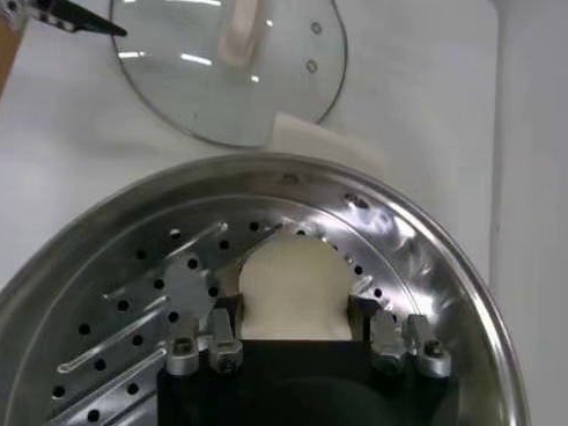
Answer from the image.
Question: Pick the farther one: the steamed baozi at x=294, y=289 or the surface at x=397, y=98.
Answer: The surface at x=397, y=98.

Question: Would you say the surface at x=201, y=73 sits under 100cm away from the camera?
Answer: Yes.

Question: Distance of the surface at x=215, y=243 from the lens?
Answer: ~25.7cm.

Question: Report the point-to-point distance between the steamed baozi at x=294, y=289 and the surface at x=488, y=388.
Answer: ~12.6cm.

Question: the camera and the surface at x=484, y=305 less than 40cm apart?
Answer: Yes.

